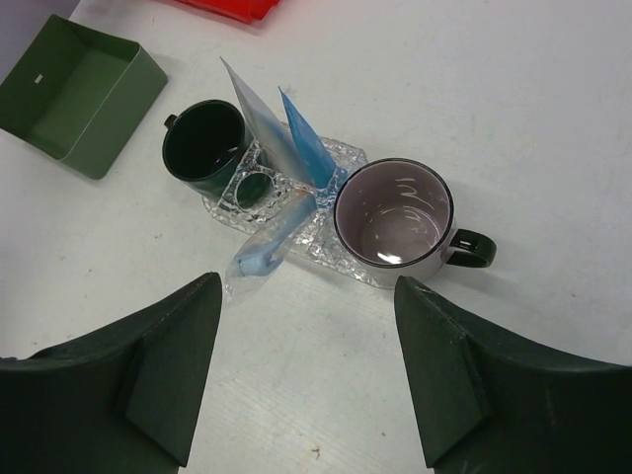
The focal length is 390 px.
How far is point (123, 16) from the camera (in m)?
0.62
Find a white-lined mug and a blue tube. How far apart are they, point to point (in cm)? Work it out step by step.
White-lined mug: pixel (393, 212), depth: about 36.8 cm
Blue tube: pixel (308, 148), depth: about 29.3 cm
Gap across the image: about 9.1 cm
Depth gap = 36.8 - 29.3 = 7.5 cm
Distance = sqrt(gap across the image^2 + depth gap^2) = sqrt(9.1^2 + 7.5^2) = 11.8 cm
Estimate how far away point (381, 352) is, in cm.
34.6
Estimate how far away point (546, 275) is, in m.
0.33
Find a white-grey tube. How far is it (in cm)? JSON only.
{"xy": [259, 118], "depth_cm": 27.8}
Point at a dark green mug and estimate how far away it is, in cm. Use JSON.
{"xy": [202, 148], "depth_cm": 42.8}
